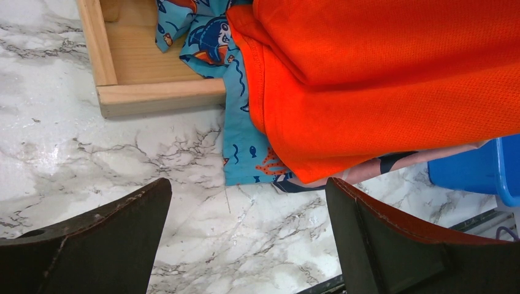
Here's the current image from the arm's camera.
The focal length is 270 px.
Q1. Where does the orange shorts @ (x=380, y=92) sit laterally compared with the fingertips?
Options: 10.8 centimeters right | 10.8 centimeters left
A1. 10.8 centimeters right

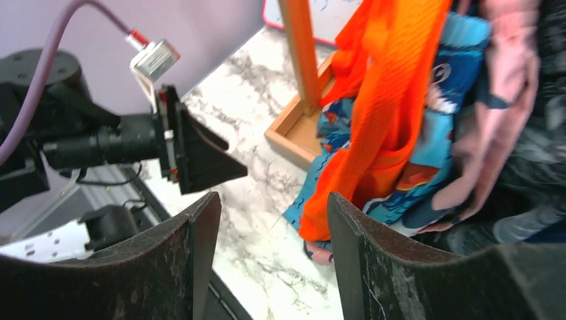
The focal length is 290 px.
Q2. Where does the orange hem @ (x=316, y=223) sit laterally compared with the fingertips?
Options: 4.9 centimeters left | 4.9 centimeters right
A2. 4.9 centimeters right

